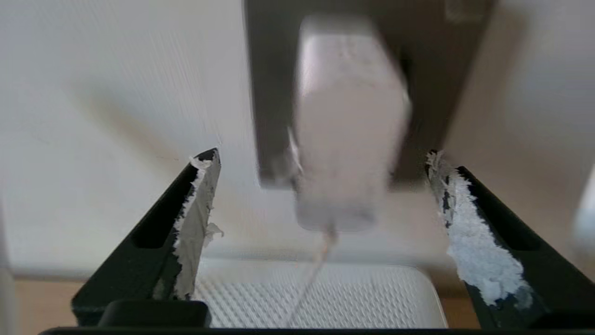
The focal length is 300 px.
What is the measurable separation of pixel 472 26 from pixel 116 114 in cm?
16.4

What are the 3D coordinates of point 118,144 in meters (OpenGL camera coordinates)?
(-0.096, 0.014, -0.161)

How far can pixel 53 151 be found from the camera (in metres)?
0.17

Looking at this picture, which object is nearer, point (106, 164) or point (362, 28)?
point (362, 28)

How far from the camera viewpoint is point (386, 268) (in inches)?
8.29

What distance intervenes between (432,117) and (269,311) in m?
0.15

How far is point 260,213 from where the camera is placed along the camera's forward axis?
0.19 m

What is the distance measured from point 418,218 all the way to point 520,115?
7.6 centimetres

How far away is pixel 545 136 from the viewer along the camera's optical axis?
151mm

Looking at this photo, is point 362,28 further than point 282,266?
No

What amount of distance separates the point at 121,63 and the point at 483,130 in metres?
0.17

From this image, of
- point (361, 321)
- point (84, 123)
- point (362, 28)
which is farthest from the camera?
point (361, 321)

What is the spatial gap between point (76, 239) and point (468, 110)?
25.2 cm

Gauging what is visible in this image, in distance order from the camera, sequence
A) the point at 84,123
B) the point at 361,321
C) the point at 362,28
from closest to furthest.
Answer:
the point at 362,28
the point at 84,123
the point at 361,321

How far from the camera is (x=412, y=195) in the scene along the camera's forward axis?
17.1cm

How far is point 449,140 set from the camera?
6.07 inches

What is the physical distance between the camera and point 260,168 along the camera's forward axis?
158 mm

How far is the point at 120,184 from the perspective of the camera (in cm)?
17.6

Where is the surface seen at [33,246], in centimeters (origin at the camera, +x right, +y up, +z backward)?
(-18.5, -5.3, -21.0)

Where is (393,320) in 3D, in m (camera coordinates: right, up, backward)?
(0.063, -0.099, -0.200)

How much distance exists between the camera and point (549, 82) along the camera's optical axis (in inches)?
5.35

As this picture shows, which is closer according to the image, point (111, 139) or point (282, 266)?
point (111, 139)
